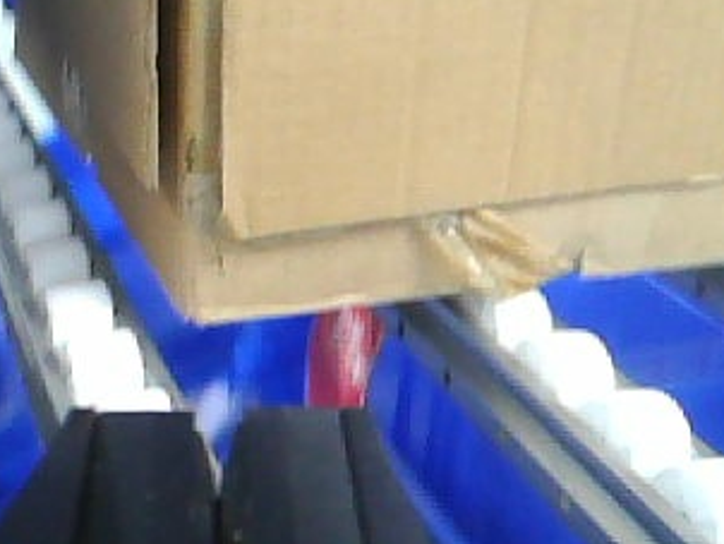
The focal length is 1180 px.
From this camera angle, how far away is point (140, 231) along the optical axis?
41.8 centimetres

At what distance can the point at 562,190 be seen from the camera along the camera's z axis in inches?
16.57

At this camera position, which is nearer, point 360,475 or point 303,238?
point 360,475

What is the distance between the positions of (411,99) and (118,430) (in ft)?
0.917

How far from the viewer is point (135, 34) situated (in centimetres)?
38.7

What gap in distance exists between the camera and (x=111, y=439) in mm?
103

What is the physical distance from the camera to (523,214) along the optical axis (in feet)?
1.406

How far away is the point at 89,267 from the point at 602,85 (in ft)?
0.636

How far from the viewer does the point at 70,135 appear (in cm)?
47.3

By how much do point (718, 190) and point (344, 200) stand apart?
15.2 centimetres

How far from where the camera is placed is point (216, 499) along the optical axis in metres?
0.095

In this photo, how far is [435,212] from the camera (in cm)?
40.5

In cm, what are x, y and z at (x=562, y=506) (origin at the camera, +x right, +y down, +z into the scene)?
(6.2, 7.3, 40.0)

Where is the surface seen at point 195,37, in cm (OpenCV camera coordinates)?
(-5.0, -7.1, 35.4)

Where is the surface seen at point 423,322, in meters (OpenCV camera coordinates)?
(0.023, 0.019, 0.461)

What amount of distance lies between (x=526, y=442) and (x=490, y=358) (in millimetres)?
32

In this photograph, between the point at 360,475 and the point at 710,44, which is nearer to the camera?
the point at 360,475

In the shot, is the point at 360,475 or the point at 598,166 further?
the point at 598,166

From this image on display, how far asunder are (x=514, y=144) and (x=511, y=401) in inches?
3.49

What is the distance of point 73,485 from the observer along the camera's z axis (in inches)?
3.78
